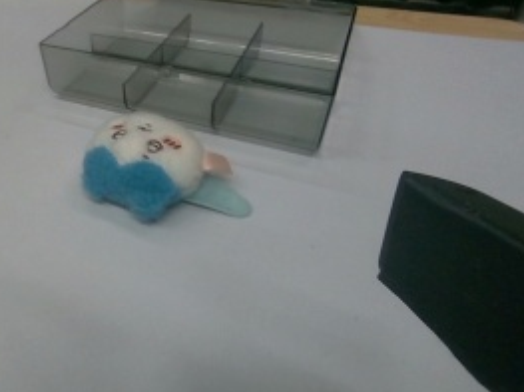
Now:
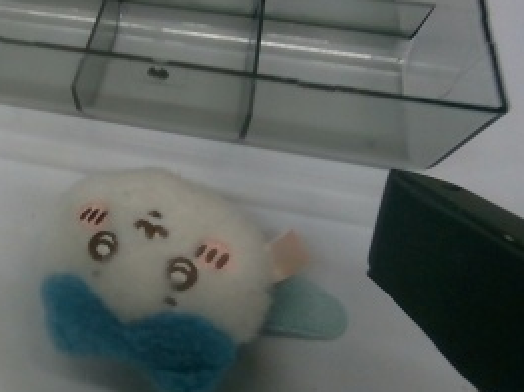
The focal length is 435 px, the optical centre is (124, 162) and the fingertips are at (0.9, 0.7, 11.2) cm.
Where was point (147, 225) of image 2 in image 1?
[142, 128]
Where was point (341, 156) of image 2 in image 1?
[271, 141]
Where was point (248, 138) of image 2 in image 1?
[220, 131]
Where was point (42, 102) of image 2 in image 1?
[107, 105]
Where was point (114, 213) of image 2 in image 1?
[128, 124]
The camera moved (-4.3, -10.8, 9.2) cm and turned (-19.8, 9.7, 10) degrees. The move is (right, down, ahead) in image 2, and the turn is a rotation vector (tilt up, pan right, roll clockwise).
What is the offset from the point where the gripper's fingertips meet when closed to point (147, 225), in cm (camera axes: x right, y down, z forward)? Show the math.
Same point in image 1: (142, 128)
Lens distortion: small
With the camera's turn undone = (142, 128) rotated by (19.8, -9.7, -10) degrees = (45, -31)
Parallax in y = -31 - 225 = -256 px
Pixels from centre = -31 - 162 = -193 px
Depth = (focal length * move down - pixels from centre * move ahead) / parallax = (435 * (-10.8) - (-193) * 9.2) / (-256) = (-4698 - (-1775.6)) / (-256) = -2922.4 / (-256) = 11.4 cm
Right of the camera = (x - centre x) * depth / focal length = (147 - 124) * 11.4 / 435 = 0.6 cm
Down from the camera = (y - centre y) * depth / focal length = (225 - 162) * 11.4 / 435 = 1.7 cm
From the fingertips = (right, down, depth) - fingertips = (0.6, 1.7, 11.4) - (0.9, 0.7, 11.2) = (-0.3, 1.0, 0.2) cm
Would the fingertips close on that exact spot? maybe
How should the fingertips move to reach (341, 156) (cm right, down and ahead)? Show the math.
Same point in image 1: (271, 141)
Lens distortion: small
With the camera's turn undone = (271, 141) rotated by (19.8, -9.7, -10) degrees = (182, -35)
Parallax in y = -35 - 156 = -191 px
Pixels from centre = -35 - 162 = -197 px
Depth = (focal length * move down - pixels from centre * move ahead) / parallax = (435 * (-10.8) - (-197) * 9.2) / (-191) = (-4698 - (-1812.4)) / (-191) = -2885.6 / (-191) = 15.1 cm
Right of the camera = (x - centre x) * depth / focal length = (341 - 124) * 15.1 / 435 = 7.5 cm
Down from the camera = (y - centre y) * depth / focal length = (156 - 162) * 15.1 / 435 = -0.2 cm
From the fingertips = (right, down, depth) - fingertips = (7.5, -0.2, 15.1) - (0.9, 0.7, 11.2) = (6.6, -0.9, 3.9) cm
Would the fingertips close on that exact spot? no
